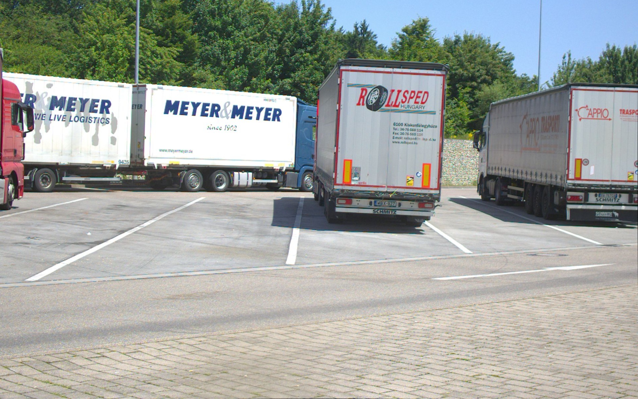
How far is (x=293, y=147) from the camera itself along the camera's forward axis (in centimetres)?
4786

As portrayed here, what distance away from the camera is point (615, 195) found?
3218 centimetres

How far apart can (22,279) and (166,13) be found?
137ft

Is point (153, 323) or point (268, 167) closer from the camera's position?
point (153, 323)

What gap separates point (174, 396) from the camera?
7043 millimetres

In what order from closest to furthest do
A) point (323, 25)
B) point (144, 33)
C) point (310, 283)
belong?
point (310, 283), point (144, 33), point (323, 25)

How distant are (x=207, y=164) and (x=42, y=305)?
32.1m

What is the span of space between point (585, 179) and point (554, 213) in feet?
10.4

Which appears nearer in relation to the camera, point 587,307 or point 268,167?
point 587,307

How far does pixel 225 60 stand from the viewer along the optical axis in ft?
184

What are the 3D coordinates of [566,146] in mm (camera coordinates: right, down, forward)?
(7316, -1418, 33373)

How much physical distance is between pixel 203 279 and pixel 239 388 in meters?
8.96

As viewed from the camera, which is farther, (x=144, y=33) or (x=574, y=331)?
(x=144, y=33)

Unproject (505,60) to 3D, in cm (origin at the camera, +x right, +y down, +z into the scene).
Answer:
(1178, -839, 7110)

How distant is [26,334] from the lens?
10247mm

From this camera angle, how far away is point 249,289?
1478cm

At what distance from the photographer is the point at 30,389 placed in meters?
7.18

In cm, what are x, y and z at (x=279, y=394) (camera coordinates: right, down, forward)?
(-24, 124, 715)

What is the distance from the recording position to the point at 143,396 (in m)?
7.03

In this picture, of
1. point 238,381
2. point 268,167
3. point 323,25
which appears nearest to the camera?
point 238,381

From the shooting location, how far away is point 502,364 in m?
8.54

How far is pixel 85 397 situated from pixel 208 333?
11.2 feet

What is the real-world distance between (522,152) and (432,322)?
101ft
